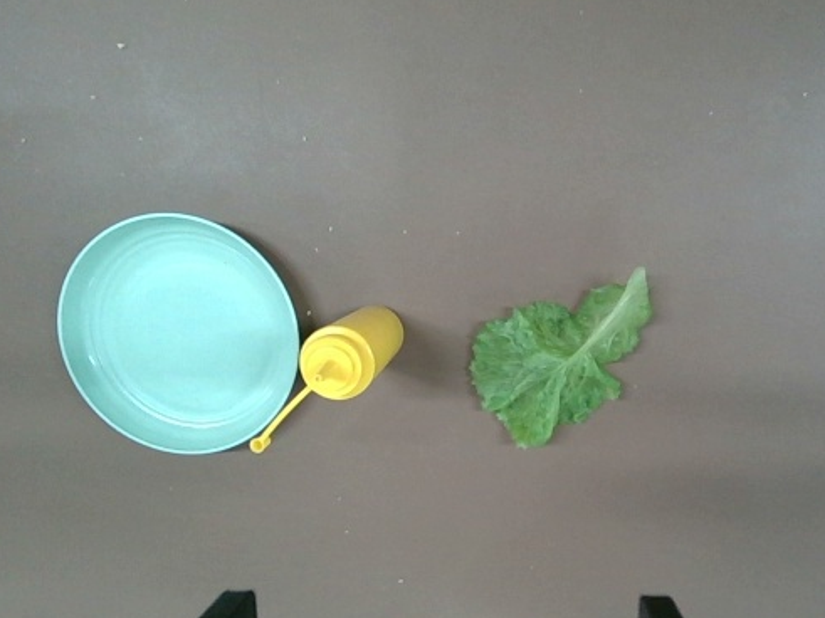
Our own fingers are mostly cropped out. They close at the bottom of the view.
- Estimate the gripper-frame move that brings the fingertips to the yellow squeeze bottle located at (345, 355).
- left: 7.9 cm; up: 4.4 cm; forward: 24.1 cm
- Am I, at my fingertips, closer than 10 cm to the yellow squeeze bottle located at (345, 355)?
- no
